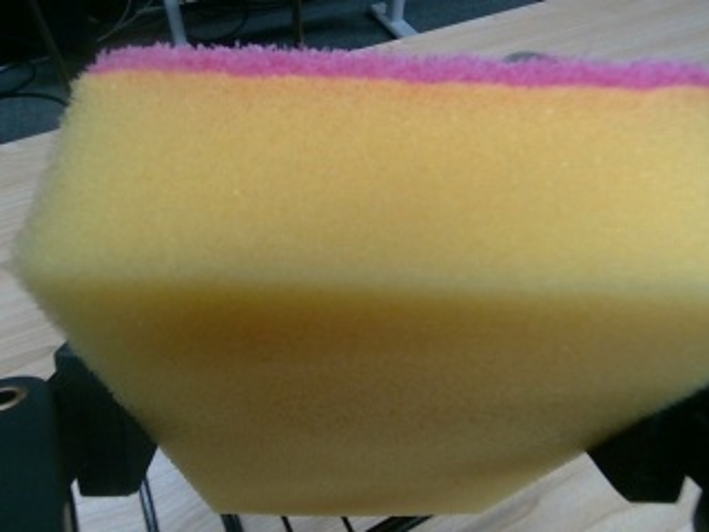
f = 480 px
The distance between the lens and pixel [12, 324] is 22.4 cm.
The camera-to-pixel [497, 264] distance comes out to 3.4 cm.
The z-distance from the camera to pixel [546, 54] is 39.9 cm.
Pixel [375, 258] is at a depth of 3.3 cm.
